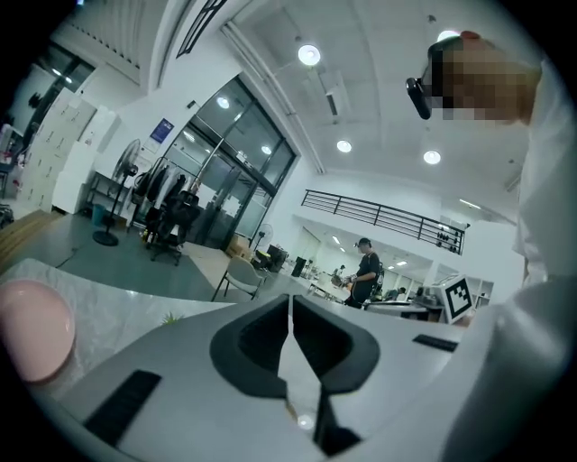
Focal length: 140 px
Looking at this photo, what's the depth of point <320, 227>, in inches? 216.2 inches.
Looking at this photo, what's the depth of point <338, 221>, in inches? 184.5 inches.
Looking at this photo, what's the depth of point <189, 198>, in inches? 65.3 inches.
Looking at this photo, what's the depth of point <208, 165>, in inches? 114.2 inches.
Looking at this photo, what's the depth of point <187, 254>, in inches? 91.1 inches.
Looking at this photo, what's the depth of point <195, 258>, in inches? 93.0 inches.
